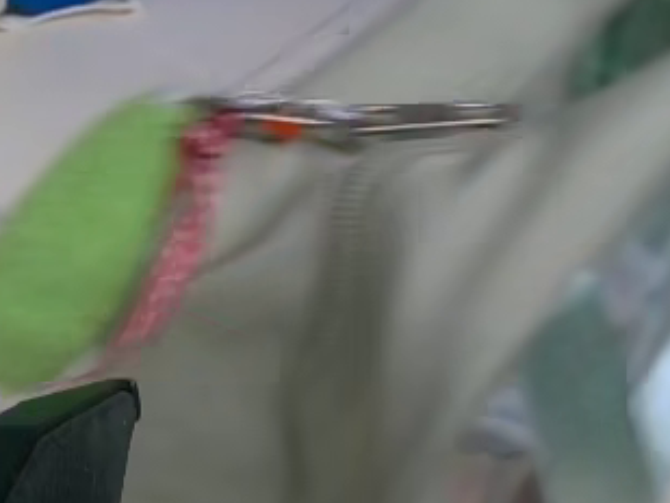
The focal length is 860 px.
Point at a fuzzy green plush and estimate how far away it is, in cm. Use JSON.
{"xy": [53, 282], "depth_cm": 14.2}
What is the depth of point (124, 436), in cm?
9.8
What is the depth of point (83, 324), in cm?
14.3
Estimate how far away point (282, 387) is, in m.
0.171
